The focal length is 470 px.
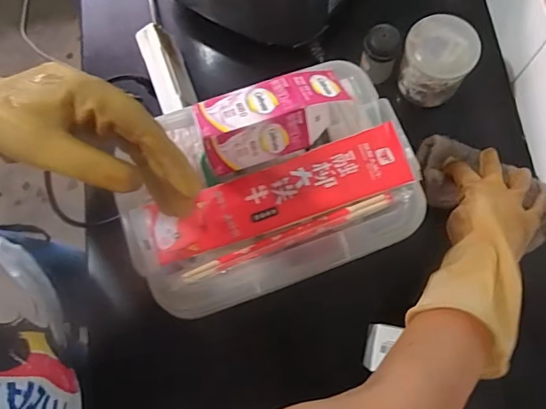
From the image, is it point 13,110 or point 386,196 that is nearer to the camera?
point 13,110

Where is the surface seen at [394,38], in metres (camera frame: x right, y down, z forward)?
(0.156, -0.213, 0.590)

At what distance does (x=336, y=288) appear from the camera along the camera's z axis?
2.622 feet

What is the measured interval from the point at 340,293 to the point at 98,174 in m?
0.576

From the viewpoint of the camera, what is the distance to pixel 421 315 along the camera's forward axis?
0.389 metres

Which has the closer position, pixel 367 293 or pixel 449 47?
pixel 449 47

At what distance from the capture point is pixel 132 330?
0.812 m

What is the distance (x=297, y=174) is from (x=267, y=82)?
0.288 ft

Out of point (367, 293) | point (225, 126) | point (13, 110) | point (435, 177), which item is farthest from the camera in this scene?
point (367, 293)

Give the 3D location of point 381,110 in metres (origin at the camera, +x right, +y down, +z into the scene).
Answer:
(0.111, -0.096, 0.471)

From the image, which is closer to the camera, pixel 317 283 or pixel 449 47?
pixel 449 47

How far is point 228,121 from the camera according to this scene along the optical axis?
40.4cm

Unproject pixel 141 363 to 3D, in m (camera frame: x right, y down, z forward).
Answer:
(-0.217, 0.264, 0.788)

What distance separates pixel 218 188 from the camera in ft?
1.399

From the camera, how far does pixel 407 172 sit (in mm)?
423

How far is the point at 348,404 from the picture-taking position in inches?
12.20

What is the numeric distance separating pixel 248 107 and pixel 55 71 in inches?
6.14

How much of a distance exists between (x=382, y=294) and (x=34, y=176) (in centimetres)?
135.7

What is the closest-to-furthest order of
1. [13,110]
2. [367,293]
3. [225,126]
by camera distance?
[13,110] < [225,126] < [367,293]

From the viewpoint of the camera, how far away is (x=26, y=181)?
165.5 cm

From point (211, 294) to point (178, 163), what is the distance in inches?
5.93

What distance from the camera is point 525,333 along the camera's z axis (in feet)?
2.162

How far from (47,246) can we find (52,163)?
0.599m
